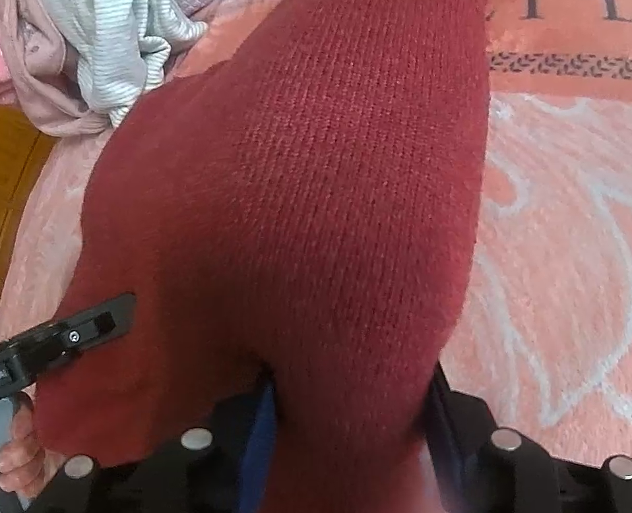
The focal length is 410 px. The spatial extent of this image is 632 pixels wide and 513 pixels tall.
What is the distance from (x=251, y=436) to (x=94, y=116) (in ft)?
1.696

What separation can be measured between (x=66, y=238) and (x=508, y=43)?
1.539ft

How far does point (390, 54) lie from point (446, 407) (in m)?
0.097

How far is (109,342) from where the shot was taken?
6.96 inches

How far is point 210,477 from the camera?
0.071 meters

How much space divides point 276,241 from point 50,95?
1.703 ft

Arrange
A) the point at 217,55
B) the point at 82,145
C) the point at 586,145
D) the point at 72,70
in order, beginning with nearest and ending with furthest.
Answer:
the point at 586,145 < the point at 217,55 < the point at 72,70 < the point at 82,145

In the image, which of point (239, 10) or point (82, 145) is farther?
point (82, 145)

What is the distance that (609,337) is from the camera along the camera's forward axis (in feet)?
0.351

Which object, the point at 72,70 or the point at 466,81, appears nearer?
the point at 466,81

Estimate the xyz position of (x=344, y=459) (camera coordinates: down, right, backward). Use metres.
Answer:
(0.056, 0.007, -0.102)

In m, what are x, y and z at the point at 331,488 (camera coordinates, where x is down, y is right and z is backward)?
(0.066, 0.003, -0.102)

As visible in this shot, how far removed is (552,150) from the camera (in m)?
0.136

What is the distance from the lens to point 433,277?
0.100 metres

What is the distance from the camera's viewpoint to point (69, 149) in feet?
1.818

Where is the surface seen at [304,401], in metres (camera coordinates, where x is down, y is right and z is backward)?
(0.039, -0.004, -0.105)

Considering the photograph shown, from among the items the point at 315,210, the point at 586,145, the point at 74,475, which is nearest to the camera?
the point at 74,475

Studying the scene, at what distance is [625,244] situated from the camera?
0.112m

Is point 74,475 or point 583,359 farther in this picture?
point 583,359

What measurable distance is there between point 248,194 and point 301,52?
4.6 cm

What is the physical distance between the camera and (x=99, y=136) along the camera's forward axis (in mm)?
468

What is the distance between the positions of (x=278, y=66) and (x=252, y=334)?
80mm

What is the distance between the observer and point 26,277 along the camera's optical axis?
503 mm
